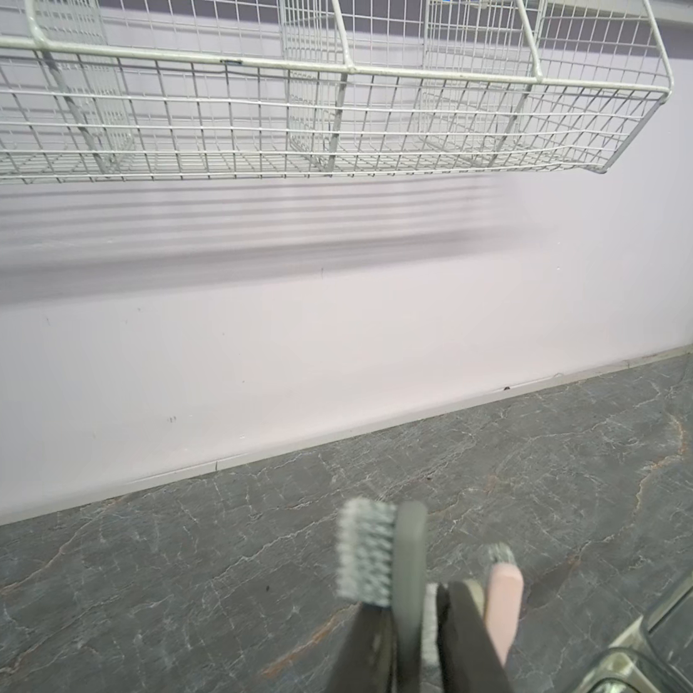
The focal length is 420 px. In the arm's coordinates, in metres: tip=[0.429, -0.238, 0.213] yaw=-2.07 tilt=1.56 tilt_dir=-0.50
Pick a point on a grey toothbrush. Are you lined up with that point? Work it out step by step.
Grey toothbrush: pixel (384, 530)
Where the gripper would land, going straight down: (408, 609)
Error right in the picture ≈ -0.005 m
Error up in the picture ≈ -0.001 m
Picture right, in the arm's axes = (cos(yaw), sin(yaw)) = (cos(-2.07), sin(-2.07)) = (-0.479, -0.878)
Picture up, in the arm's axes = (-sin(yaw), cos(yaw)) = (0.878, -0.479)
Move = error right × picture right + error up × picture up = -0.005 × (-0.479, -0.878) + (-0.001) × (0.878, -0.479) = (0.002, 0.005) m
Goal = tip + move = (0.429, -0.238) + (0.002, 0.005) = (0.431, -0.233) m
Distance to move = √(0.002² + 0.005²) = 0.005 m
Lined up (within 0.02 m)? 0.005 < 0.02, so yes
